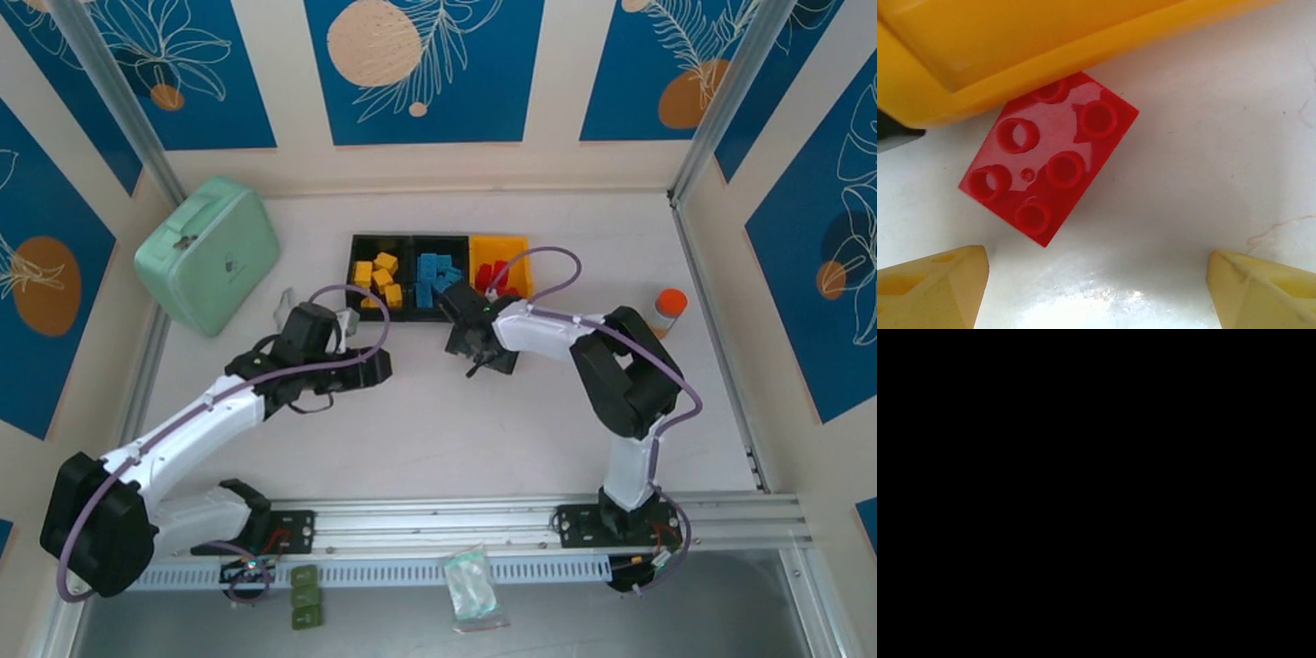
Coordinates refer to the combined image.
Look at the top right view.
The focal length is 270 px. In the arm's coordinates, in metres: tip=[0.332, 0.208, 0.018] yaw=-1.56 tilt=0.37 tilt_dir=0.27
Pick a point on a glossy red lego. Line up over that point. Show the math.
Glossy red lego: pixel (1049, 158)
Where the gripper would land: (1099, 257)
Error right in the image: about -0.013 m
Error up in the image: about 0.038 m
Image right, in the arm's axes = (cos(yaw), sin(yaw)) = (cos(-1.56), sin(-1.56)) = (0.011, -1.000)
Image up, in the arm's axes = (-sin(yaw), cos(yaw)) = (1.000, 0.011)
Move = error right * image right + error up * image up = -0.013 * (0.011, -1.000) + 0.038 * (1.000, 0.011) = (0.038, 0.013) m
Goal = tip + move = (0.332, 0.208) + (0.038, 0.013) = (0.370, 0.221) m
Length of the move = sqrt(0.038^2 + 0.013^2) = 0.040 m
Lined up before the move (within 0.02 m)? 0.040 >= 0.02, so no
